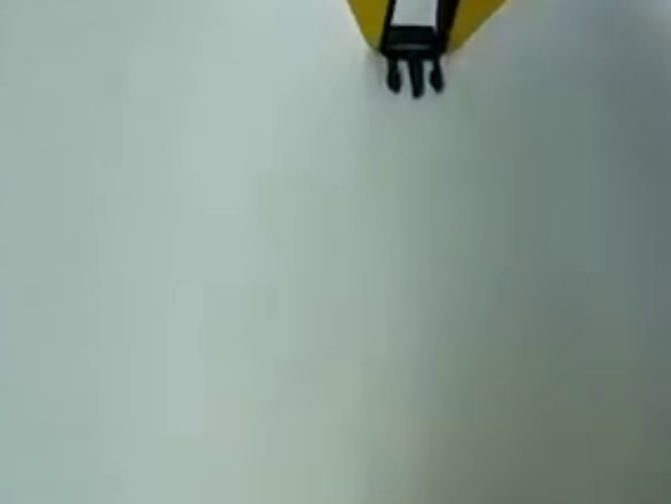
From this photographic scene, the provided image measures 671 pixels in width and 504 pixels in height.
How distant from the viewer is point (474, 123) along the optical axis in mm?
150

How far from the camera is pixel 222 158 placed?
0.482ft

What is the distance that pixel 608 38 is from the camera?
0.17 metres

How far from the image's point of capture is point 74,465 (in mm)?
112

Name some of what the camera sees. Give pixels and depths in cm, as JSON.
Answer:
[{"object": "buckle", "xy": [415, 71], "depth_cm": 16.1}, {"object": "white table", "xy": [116, 370], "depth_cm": 12.2}]

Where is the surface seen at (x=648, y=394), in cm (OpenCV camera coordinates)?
(8.6, 3.6, 11.3)

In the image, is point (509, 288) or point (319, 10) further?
point (319, 10)

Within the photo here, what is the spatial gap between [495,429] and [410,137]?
88 millimetres

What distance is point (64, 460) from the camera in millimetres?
112

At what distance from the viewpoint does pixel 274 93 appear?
0.16 meters

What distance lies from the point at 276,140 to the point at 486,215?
0.07 m

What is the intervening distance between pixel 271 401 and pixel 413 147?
83 mm

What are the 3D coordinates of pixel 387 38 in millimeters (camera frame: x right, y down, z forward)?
(15, -78, 169)

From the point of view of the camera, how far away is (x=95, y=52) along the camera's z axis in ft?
0.57

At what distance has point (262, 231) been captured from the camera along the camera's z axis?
0.14m

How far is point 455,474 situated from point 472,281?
5.0cm

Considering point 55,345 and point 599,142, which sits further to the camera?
point 599,142

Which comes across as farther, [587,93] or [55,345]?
[587,93]
